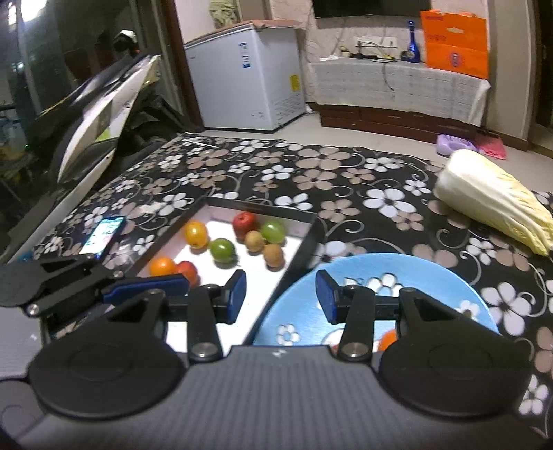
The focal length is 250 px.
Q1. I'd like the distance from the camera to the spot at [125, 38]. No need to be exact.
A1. 909mm

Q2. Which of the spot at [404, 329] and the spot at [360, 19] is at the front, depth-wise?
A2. the spot at [404, 329]

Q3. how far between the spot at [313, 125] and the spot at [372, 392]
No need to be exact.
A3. 2088mm

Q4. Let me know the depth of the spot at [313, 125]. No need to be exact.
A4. 1977mm

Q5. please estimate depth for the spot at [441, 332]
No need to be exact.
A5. 56mm

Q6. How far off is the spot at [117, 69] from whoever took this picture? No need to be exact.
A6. 911mm

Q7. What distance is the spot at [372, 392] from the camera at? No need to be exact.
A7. 41mm

